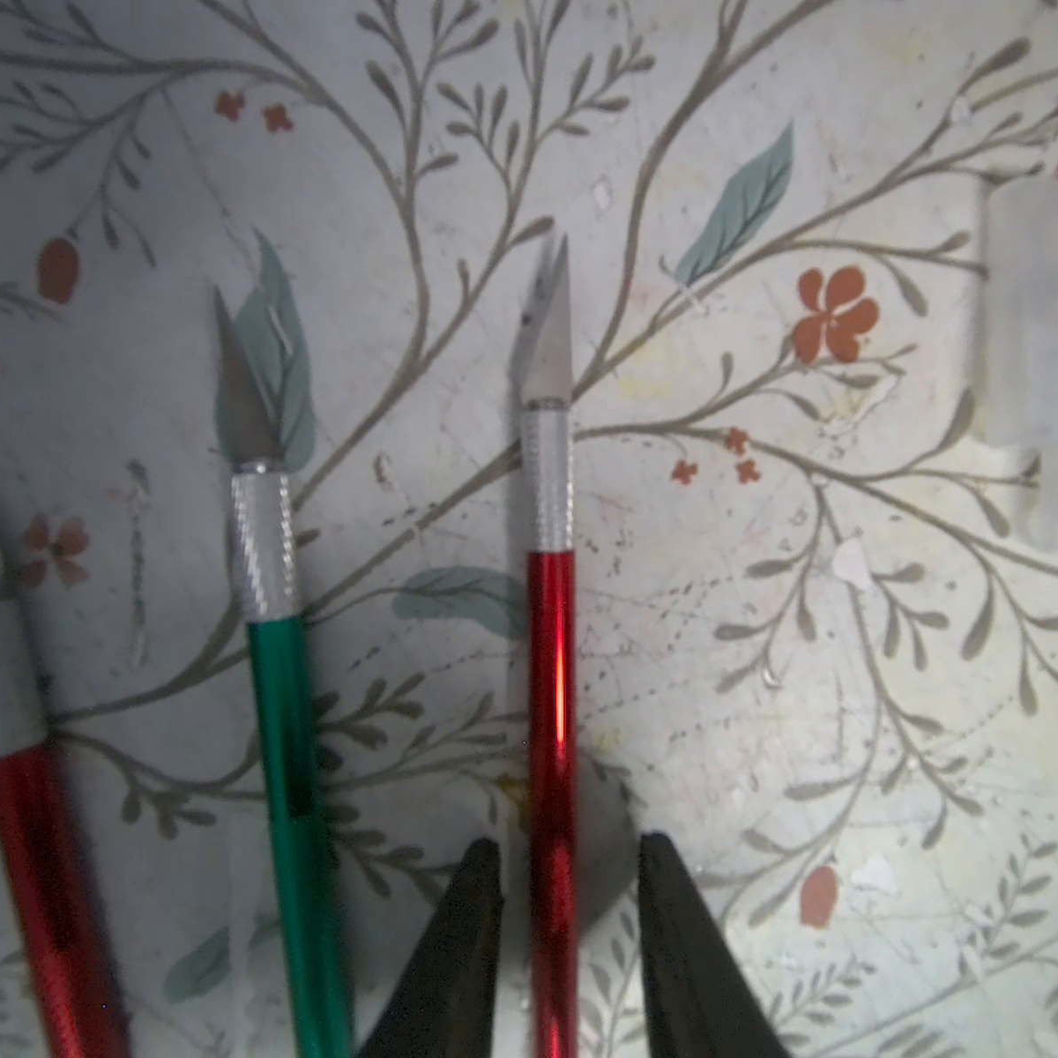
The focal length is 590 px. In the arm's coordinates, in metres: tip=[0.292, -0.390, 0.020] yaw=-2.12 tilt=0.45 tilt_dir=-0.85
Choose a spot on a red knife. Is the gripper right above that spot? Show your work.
Red knife: at (555, 698)
Going straight down, the gripper lands at: (565, 863)
Gap right in the picture ≈ -0.002 m
Gap up in the picture ≈ 0.026 m
Picture right, in the arm's axes = (cos(yaw), sin(yaw)) = (cos(-2.12), sin(-2.12)) = (-0.522, -0.853)
Picture up, in the arm's axes = (-sin(yaw), cos(yaw)) = (0.853, -0.522)
Move = gap right × picture right + gap up × picture up = -0.002 × (-0.522, -0.853) + 0.026 × (0.853, -0.522) = (0.023, -0.012) m
New position = tip + move = (0.292, -0.390) + (0.023, -0.012) = (0.315, -0.402) m
Length of the move = √(0.023² + (-0.012)²) = 0.026 m
Lined up (within 0.02 m)? 0.026 ≥ 0.02, so no
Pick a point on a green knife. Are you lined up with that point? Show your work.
Green knife: at (281, 698)
Going straight down, the gripper lands at: (565, 863)
Gap right in the picture ≈ -0.041 m
Gap up in the picture ≈ 0.027 m
Picture right, in the arm's axes = (cos(yaw), sin(yaw)) = (cos(-2.12), sin(-2.12)) = (-0.522, -0.853)
Picture up, in the arm's axes = (-sin(yaw), cos(yaw)) = (0.853, -0.522)
Move = gap right × picture right + gap up × picture up = -0.041 × (-0.522, -0.853) + 0.027 × (0.853, -0.522) = (0.044, 0.021) m
New position = tip + move = (0.292, -0.390) + (0.044, 0.021) = (0.336, -0.369) m
Length of the move = √(0.044² + 0.021²) = 0.049 m
Lined up (within 0.02 m)? 0.049 ≥ 0.02, so no
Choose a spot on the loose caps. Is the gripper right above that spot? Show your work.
Loose caps: at (1031, 310)
Going straight down, the gripper lands at: (565, 863)
Gap right in the picture ≈ 0.079 m
Gap up in the picture ≈ 0.084 m
Picture right, in the arm's axes = (cos(yaw), sin(yaw)) = (cos(-2.12), sin(-2.12)) = (-0.522, -0.853)
Picture up, in the arm's axes = (-sin(yaw), cos(yaw)) = (0.853, -0.522)
Move = gap right × picture right + gap up × picture up = 0.079 × (-0.522, -0.853) + 0.084 × (0.853, -0.522) = (0.030, -0.111) m
New position = tip + move = (0.292, -0.390) + (0.030, -0.111) = (0.322, -0.501) m
Length of the move = √(0.030² + (-0.111)²) = 0.115 m
Lined up (within 0.02 m)? 0.115 ≥ 0.02, so no
